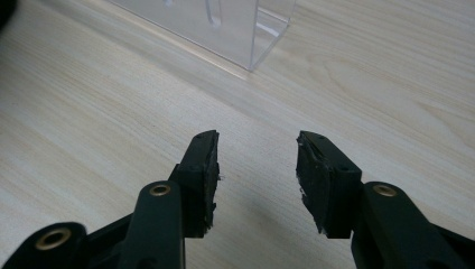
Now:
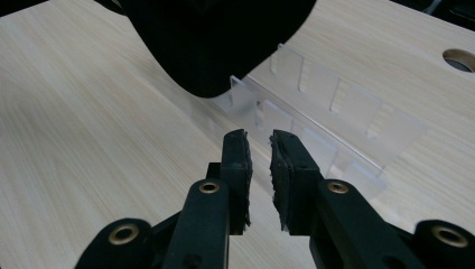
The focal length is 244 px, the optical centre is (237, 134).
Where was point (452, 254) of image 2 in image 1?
on the gripper
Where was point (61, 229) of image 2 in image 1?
out of view
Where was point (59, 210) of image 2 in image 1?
out of view
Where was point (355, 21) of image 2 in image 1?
out of view
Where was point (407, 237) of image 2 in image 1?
on the gripper
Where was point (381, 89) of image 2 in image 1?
out of view
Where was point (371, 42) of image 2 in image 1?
out of view
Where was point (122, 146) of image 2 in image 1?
out of view
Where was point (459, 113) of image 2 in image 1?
out of view
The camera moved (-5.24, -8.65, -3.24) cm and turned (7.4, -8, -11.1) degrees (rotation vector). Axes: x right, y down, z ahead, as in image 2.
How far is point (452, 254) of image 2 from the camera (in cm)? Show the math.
Same point in image 1: it moves with the camera, so can't triangulate
Depth ≈ 5.0 cm
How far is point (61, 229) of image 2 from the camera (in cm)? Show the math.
Same point in image 1: out of view, so can't triangulate
Depth ≈ 20.1 cm
